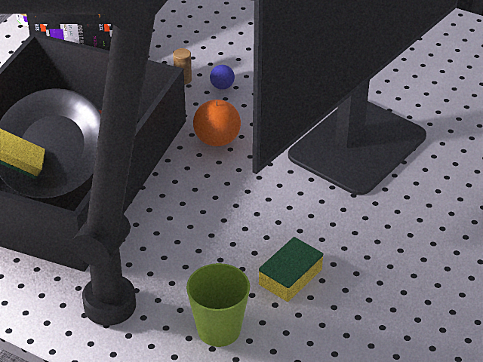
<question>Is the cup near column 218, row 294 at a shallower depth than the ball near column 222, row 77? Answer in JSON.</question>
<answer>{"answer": true}</answer>
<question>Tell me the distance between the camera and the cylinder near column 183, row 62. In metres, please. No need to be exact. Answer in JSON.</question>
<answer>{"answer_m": 2.0}</answer>
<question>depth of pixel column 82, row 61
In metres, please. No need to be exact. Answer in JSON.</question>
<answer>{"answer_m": 2.0}</answer>
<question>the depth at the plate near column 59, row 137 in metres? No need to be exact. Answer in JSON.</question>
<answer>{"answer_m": 1.8}</answer>
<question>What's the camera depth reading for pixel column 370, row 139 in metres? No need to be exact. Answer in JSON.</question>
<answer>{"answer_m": 1.9}</answer>
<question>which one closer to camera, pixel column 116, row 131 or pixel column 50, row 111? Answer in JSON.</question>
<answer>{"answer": "pixel column 116, row 131"}</answer>
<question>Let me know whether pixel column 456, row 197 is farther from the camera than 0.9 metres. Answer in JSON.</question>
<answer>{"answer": true}</answer>
